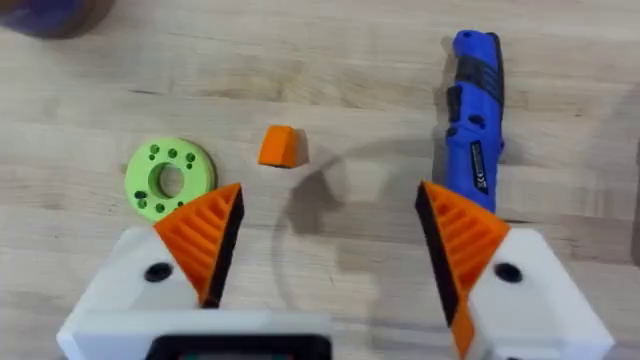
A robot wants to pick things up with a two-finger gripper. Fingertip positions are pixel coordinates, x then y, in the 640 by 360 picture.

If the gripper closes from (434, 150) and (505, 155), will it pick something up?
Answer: Yes

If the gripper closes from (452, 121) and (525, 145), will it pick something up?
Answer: No

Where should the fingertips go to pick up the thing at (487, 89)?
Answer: [[435, 120], [507, 119]]

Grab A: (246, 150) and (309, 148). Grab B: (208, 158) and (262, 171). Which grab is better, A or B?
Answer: A

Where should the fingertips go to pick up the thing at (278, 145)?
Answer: [[254, 144], [302, 145]]

